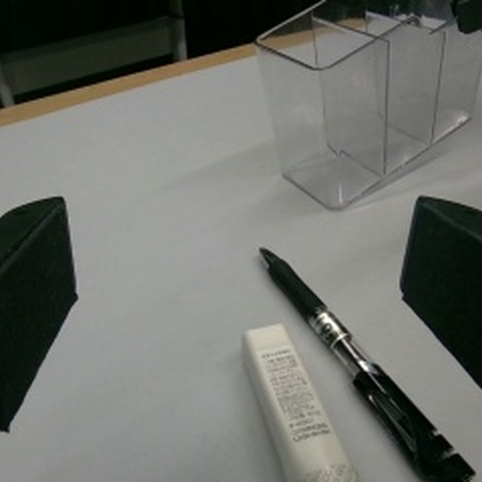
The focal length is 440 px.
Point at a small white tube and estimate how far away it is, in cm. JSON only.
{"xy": [296, 402], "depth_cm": 16.2}
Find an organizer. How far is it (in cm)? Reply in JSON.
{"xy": [374, 103], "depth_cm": 24.5}
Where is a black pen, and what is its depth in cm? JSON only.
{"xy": [360, 366], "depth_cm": 18.5}
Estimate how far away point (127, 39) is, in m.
1.790
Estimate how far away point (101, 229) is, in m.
0.284
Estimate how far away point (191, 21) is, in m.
2.451
